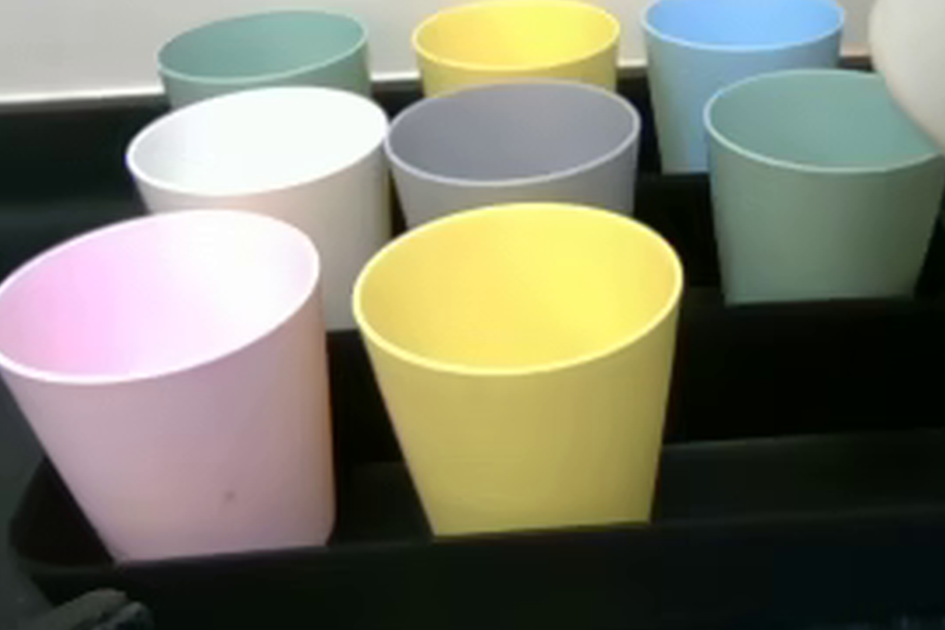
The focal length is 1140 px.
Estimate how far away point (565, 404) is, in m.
0.247
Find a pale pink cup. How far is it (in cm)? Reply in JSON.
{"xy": [152, 334], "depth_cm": 29.8}
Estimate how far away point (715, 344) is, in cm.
33.1
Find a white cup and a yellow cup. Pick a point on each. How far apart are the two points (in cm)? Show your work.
White cup: pixel (267, 148), depth: about 36.0 cm
Yellow cup: pixel (516, 299), depth: about 30.4 cm
Gap in the image plane: about 9.9 cm
Depth gap = 36.0 - 30.4 = 5.6 cm
Total distance = sqrt(gap in the image plane^2 + depth gap^2) = sqrt(9.9^2 + 5.6^2) = 11.4 cm
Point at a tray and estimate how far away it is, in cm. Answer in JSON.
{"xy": [876, 456], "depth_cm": 34.2}
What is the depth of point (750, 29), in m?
0.455
